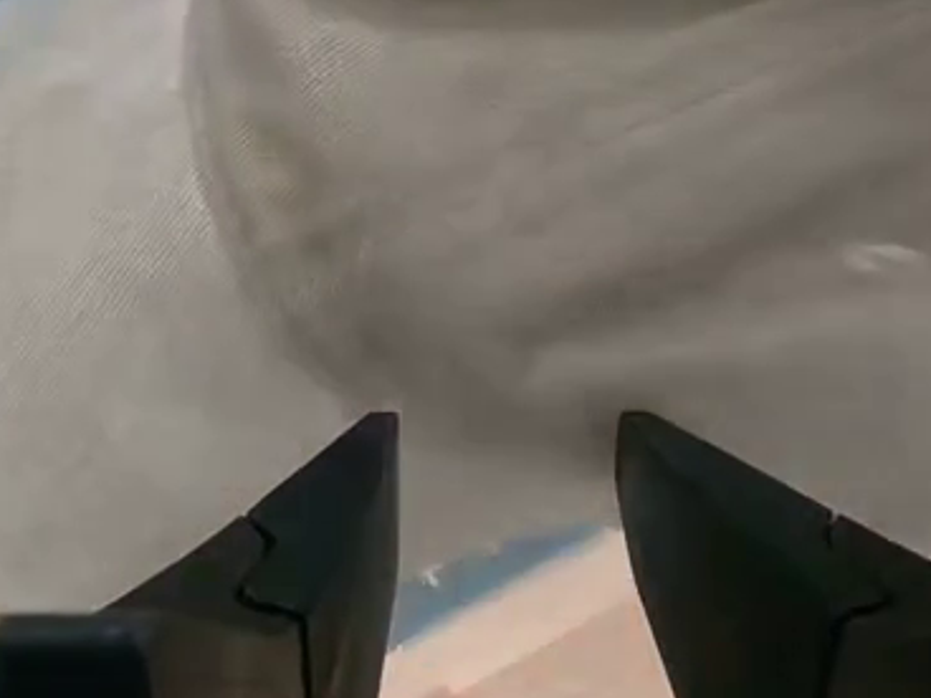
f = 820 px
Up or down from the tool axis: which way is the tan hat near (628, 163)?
Up
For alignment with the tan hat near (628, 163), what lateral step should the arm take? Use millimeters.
Right: 19 mm
